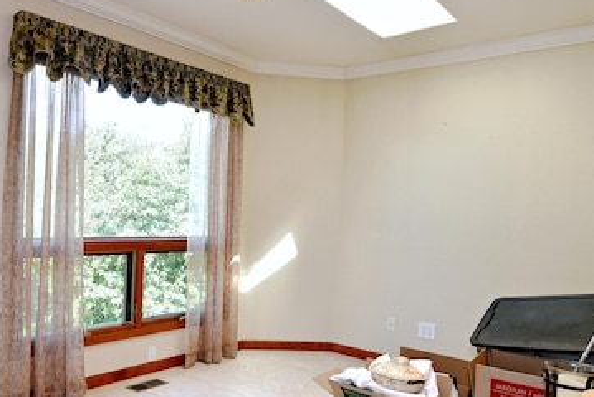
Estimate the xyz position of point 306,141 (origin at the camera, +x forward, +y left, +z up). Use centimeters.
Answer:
(453, -6, 52)

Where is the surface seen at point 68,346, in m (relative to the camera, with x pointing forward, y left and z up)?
(2.75, 1.43, -0.93)

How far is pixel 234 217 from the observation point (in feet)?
13.4

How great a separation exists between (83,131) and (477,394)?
256 centimetres

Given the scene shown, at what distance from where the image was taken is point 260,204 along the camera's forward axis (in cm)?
437

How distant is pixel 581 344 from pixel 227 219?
8.27 feet

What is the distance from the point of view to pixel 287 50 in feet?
13.4

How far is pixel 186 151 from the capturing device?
379 centimetres

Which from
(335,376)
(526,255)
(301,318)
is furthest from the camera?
(301,318)

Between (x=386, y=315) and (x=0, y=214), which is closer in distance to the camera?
(x=0, y=214)

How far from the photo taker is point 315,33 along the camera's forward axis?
369 centimetres

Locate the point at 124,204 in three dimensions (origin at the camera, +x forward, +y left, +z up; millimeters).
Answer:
(3338, 1263, -42)

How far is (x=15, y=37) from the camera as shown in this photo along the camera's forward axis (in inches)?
100

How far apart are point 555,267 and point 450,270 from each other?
0.68m

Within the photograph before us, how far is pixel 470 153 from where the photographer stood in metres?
4.03

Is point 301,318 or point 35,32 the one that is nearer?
point 35,32

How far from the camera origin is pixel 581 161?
3660 millimetres

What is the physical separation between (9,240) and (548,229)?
11.7 ft

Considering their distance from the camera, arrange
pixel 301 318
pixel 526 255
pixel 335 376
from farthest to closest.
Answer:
pixel 301 318 > pixel 526 255 > pixel 335 376

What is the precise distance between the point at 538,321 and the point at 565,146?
1.59 meters

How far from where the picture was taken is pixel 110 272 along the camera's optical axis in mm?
3268

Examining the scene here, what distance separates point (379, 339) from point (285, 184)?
5.21ft

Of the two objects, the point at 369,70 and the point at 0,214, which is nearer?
the point at 0,214
